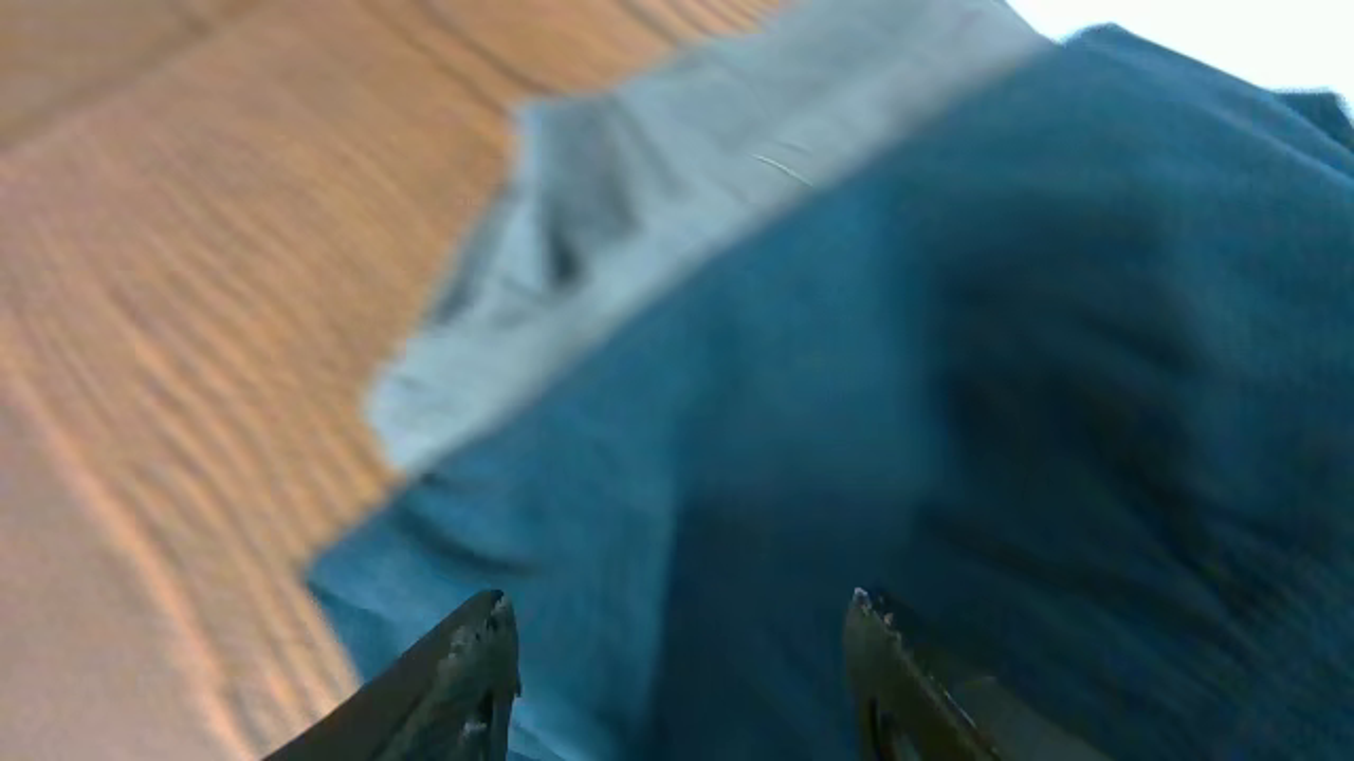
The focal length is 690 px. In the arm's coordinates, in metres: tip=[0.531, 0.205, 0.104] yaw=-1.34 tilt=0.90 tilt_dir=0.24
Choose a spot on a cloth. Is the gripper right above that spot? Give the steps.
Cloth: pixel (980, 400)
Where the gripper would land: (681, 656)
Offset right in the picture ≈ 0.076 m
Offset up in the picture ≈ 0.060 m
Picture right, in the arm's axes = (cos(yaw), sin(yaw)) = (cos(-1.34), sin(-1.34)) = (0.229, -0.973)
Picture up, in the arm's axes = (-sin(yaw), cos(yaw)) = (0.973, 0.229)
Move = offset right × picture right + offset up × picture up = 0.076 × (0.229, -0.973) + 0.060 × (0.973, 0.229) = (0.076, -0.060) m
Target = tip + move = (0.531, 0.205) + (0.076, -0.060) = (0.607, 0.145) m
Length of the move = √(0.076² + (-0.060)²) = 0.097 m
Lined up (within 0.02 m)? 0.097 ≥ 0.02, so no
